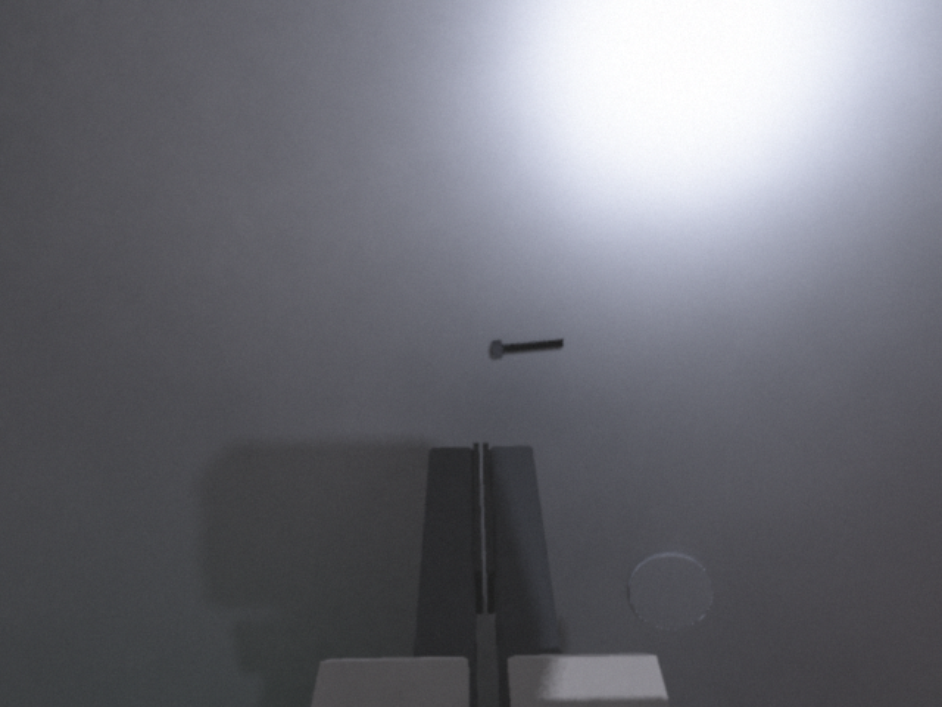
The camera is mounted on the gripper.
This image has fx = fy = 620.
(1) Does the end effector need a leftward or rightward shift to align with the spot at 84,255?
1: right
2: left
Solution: 2
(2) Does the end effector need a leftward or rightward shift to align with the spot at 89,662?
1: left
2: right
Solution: 1
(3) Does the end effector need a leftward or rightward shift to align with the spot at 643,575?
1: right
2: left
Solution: 1
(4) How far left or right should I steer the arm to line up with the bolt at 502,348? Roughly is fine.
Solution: Right by 8mm.
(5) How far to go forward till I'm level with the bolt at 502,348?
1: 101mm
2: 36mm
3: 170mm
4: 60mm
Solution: 4
